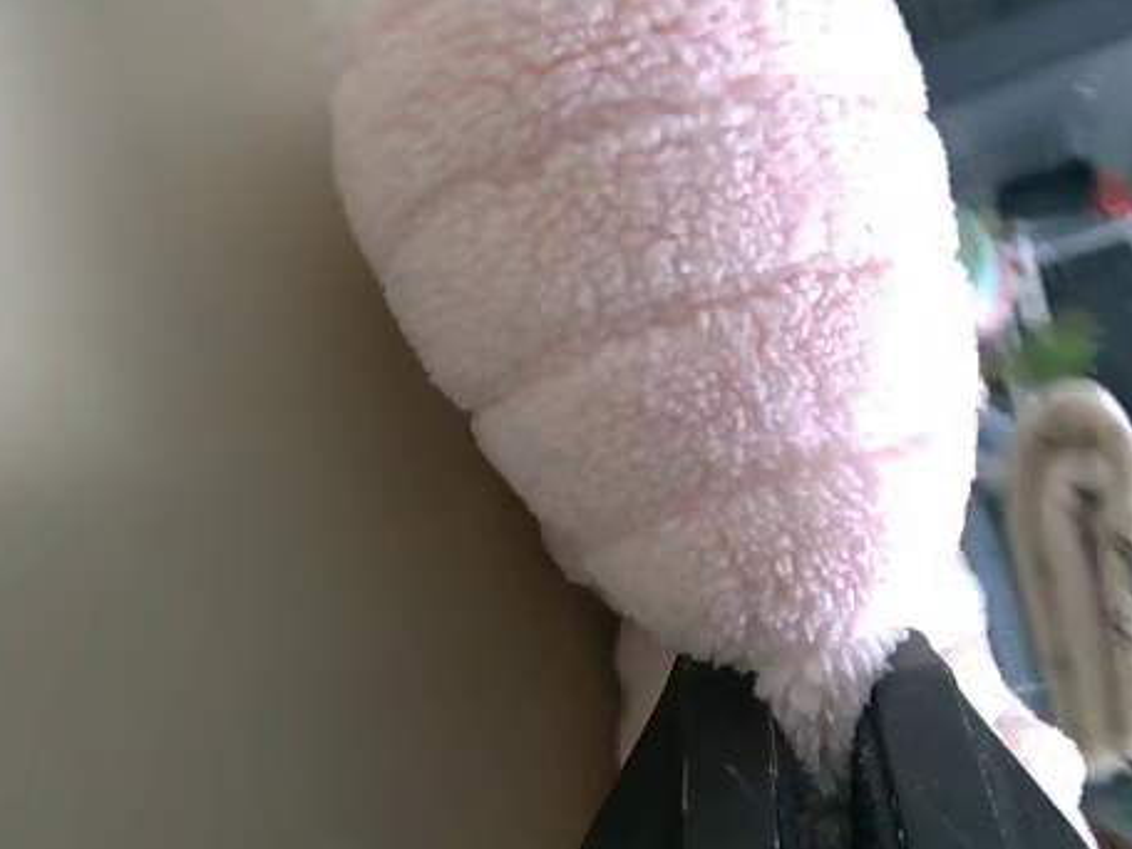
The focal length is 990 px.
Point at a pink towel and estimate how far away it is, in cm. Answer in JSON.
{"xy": [646, 179], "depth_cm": 6.3}
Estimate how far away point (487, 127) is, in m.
0.064
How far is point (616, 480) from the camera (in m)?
0.067
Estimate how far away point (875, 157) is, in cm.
7.0
